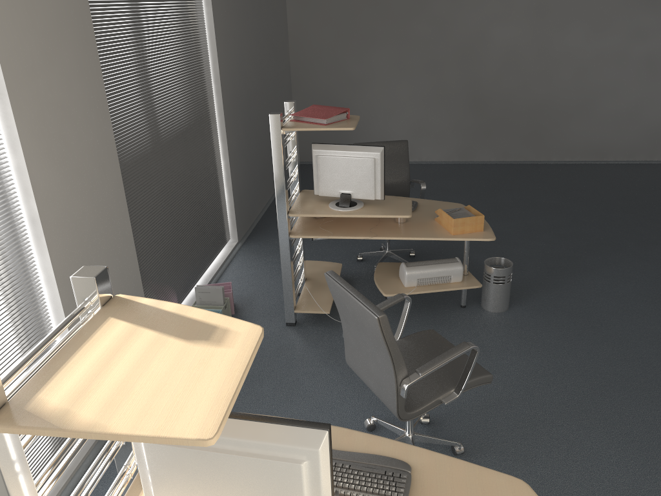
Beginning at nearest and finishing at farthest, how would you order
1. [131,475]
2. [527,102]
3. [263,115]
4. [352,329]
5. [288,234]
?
[131,475] < [352,329] < [288,234] < [263,115] < [527,102]

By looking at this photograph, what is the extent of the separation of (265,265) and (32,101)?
2.91 m

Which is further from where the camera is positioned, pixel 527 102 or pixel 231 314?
pixel 527 102

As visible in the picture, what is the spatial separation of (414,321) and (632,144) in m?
5.33

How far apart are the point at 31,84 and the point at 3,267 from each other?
0.82m

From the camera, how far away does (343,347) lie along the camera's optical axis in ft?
13.1

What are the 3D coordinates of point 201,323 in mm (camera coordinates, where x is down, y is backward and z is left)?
(193, -1459, 330)

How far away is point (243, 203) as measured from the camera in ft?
19.2

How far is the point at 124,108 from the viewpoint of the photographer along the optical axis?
3.53m

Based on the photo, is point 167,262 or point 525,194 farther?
point 525,194

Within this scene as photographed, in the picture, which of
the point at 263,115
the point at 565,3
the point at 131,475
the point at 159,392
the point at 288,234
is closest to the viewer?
the point at 159,392

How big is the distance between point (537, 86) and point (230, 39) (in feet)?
14.3

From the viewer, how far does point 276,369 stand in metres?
3.78

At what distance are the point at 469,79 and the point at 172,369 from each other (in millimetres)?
7282

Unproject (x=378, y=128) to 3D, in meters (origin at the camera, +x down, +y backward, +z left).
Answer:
(-1.71, -8.15, -0.69)

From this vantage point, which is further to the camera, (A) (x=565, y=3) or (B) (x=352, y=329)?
(A) (x=565, y=3)

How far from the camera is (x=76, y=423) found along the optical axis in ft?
3.70

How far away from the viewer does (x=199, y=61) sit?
15.6ft

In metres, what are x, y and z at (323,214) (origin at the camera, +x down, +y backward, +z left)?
(-0.22, -3.87, 0.05)

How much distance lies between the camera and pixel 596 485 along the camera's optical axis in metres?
2.79

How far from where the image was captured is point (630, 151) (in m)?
7.83

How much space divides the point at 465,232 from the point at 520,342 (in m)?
0.86

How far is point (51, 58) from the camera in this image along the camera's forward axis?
270 centimetres
